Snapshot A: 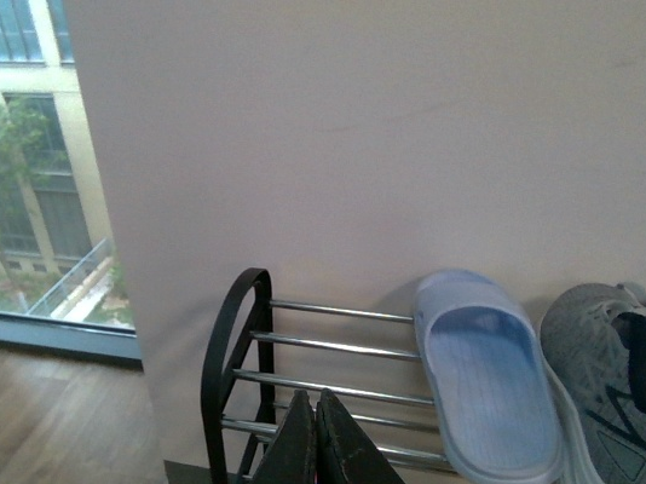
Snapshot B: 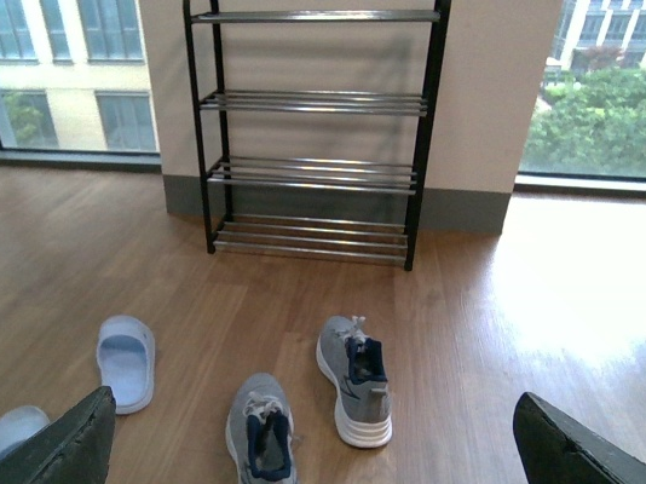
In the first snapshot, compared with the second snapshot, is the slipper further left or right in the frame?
right
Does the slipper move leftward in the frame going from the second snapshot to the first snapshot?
no
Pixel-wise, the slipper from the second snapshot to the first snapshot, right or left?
right
